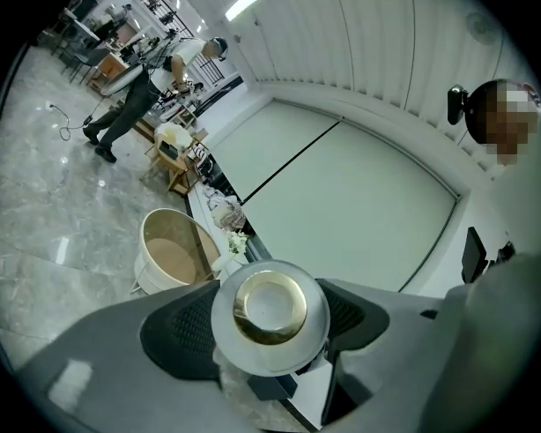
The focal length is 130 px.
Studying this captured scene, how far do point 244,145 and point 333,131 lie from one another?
4.815 ft

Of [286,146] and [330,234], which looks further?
[286,146]

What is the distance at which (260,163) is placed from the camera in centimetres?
183.9

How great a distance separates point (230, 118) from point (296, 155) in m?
1.933

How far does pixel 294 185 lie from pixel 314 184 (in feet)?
0.765

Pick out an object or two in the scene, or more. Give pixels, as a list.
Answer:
- container [270,310]

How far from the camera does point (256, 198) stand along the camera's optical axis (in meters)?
1.655

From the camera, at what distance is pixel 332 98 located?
142.3cm

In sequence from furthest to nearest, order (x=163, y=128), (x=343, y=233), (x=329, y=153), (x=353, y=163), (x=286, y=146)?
(x=163, y=128) > (x=286, y=146) > (x=329, y=153) > (x=353, y=163) > (x=343, y=233)

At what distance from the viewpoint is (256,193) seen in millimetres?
1685

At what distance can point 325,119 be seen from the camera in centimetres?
167.7

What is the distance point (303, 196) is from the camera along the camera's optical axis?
4.647 feet

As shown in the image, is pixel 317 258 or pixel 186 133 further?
pixel 186 133

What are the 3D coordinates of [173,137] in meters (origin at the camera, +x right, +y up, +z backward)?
(-2.207, 1.802, -2.354)

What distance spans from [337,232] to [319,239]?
17.8cm

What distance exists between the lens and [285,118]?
6.684 feet

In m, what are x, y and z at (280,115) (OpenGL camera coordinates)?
(0.188, 1.898, -2.131)

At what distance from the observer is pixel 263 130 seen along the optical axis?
2114 millimetres
